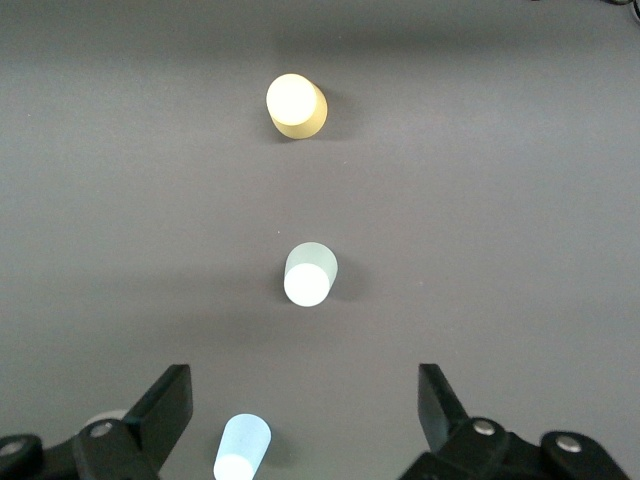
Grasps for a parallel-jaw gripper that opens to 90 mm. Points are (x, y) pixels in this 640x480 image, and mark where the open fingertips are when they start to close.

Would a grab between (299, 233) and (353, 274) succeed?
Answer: No

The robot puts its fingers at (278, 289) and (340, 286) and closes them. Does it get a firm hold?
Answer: Yes

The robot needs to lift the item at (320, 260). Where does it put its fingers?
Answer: [[280, 266], [338, 281]]

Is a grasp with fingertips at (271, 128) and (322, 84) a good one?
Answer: Yes

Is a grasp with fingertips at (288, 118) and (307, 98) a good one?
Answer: No

